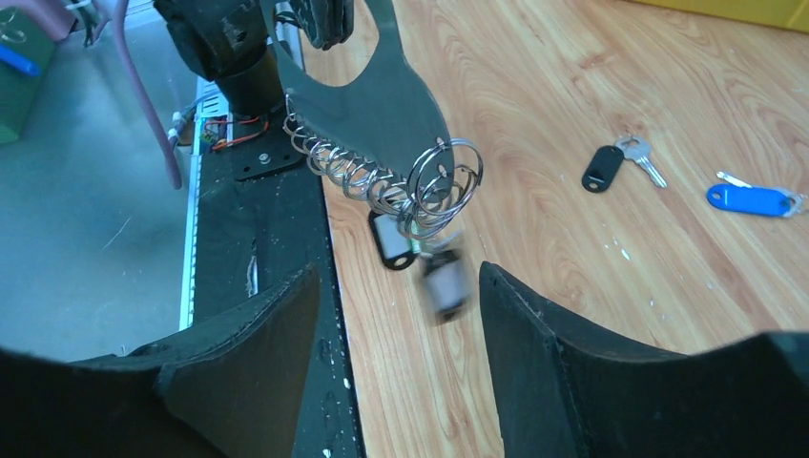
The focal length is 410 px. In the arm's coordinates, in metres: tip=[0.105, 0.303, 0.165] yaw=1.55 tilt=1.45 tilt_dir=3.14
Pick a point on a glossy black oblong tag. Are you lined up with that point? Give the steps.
Glossy black oblong tag: pixel (608, 159)
Spot straight below the gripper: (428, 374)
Gap right in the picture ~ 0.155 m
Gap up in the picture ~ 0.160 m
Picture right, in the arm's axes = (cos(yaw), sin(yaw)) = (cos(1.55), sin(1.55)) = (0.021, 1.000)
Picture up, in the arm's axes = (-sin(yaw), cos(yaw)) = (-1.000, 0.021)
Move = gap right * picture right + gap up * picture up = 0.155 * (0.021, 1.000) + 0.160 * (-1.000, 0.021) = (-0.157, 0.158) m
New position = tip + move = (0.105, 0.303) + (-0.157, 0.158) = (-0.052, 0.461) m
Length of the move = sqrt((-0.157)**2 + 0.158**2) = 0.223 m
Lined up (within 0.02 m)? 0.223 >= 0.02, so no
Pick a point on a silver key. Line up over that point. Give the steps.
Silver key: pixel (635, 148)
Spot straight below the gripper: (428, 374)
Gap right in the picture ~ 0.180 m
Gap up in the picture ~ 0.172 m
Picture right, in the arm's axes = (cos(yaw), sin(yaw)) = (cos(1.55), sin(1.55)) = (0.021, 1.000)
Picture up, in the arm's axes = (-sin(yaw), cos(yaw)) = (-1.000, 0.021)
Move = gap right * picture right + gap up * picture up = 0.180 * (0.021, 1.000) + 0.172 * (-1.000, 0.021) = (-0.168, 0.184) m
New position = tip + move = (0.105, 0.303) + (-0.168, 0.184) = (-0.063, 0.487) m
Length of the move = sqrt((-0.168)**2 + 0.184**2) = 0.249 m
Lined up before moving (within 0.02 m)? 0.249 >= 0.02, so no
